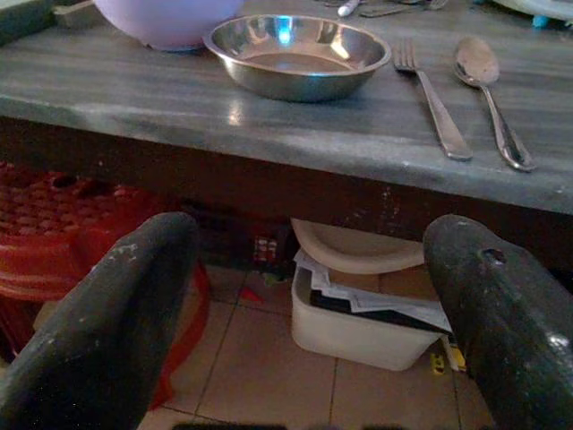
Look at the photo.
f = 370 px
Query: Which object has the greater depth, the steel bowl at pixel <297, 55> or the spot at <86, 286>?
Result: the steel bowl at pixel <297, 55>
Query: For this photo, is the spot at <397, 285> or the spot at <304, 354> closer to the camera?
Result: the spot at <397, 285>
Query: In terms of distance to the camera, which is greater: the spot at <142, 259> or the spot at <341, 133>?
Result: the spot at <341, 133>
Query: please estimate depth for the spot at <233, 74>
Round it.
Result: approx. 0.25 metres
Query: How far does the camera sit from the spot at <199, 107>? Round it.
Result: approx. 0.25 metres
